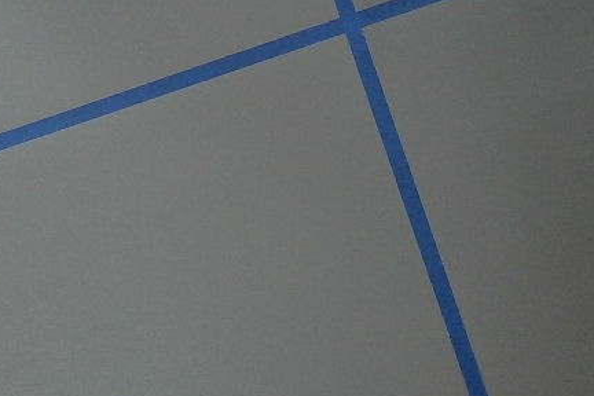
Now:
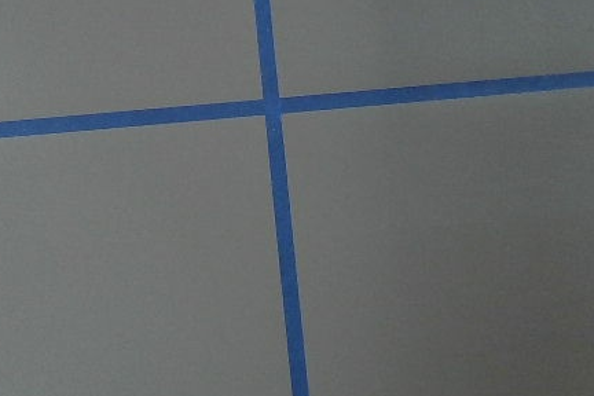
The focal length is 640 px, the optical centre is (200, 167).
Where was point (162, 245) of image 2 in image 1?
[273, 188]
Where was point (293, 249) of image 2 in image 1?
[406, 162]
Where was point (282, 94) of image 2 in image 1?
[358, 7]
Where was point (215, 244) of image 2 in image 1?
[325, 174]
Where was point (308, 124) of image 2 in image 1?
[392, 31]
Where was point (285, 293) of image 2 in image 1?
[408, 207]
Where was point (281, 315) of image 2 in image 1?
[409, 230]
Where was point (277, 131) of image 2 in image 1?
[361, 46]
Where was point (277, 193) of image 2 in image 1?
[376, 109]
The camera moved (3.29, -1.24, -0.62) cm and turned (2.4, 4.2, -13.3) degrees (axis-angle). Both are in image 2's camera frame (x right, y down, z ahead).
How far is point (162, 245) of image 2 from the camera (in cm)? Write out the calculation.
Same point in image 1: (273, 188)
Lens distortion: small
With the camera's turn undone = (273, 188) rotated by (-2.4, -4.2, 13.3) degrees = (216, 225)
Shift in x = 216 − 162 = 54 px
Pixels from centre = 216 − 200 = 16 px
Depth = (focal length × move right − pixels from centre × move ahead) / shift = (640 × 3.29 − 16 × (-0.62)) / 54 = (2105.6 − (-9.92)) / 54 = 2115.52 / 54 = 39.2 cm
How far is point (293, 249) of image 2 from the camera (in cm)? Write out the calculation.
Same point in image 1: (406, 162)
Lens distortion: small
With the camera's turn undone = (406, 162) rotated by (-2.4, -4.2, 13.3) degrees = (349, 230)
Shift in x = 349 − 293 = 56 px
Pixels from centre = 349 − 200 = 149 px
Depth = (focal length × move right − pixels from centre × move ahead) / shift = (640 × 3.29 − 149 × (-0.62)) / 56 = (2105.6 − (-92.38)) / 56 = 2197.98 / 56 = 39.2 cm
